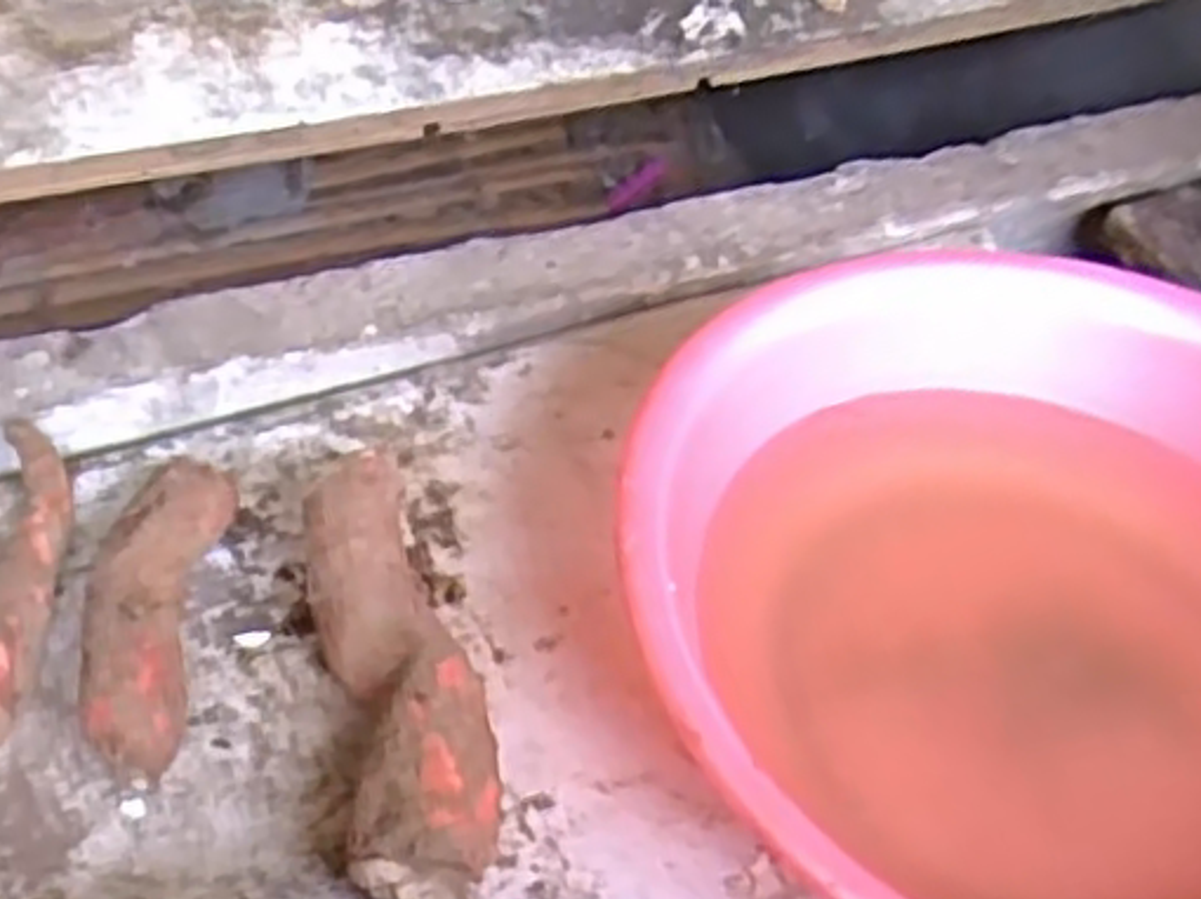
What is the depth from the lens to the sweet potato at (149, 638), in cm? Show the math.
Edge pixels: (192, 459), (119, 770)
Real span across the view ≈ 15.4 cm
Span in the image = √((192 − 119)² + (770 − 459)²) = 319 px
Focal length ≈ 1370 px
Depth = focal length × real span / span in the image = 1370 × 15.4 / 319 = 66.1 cm
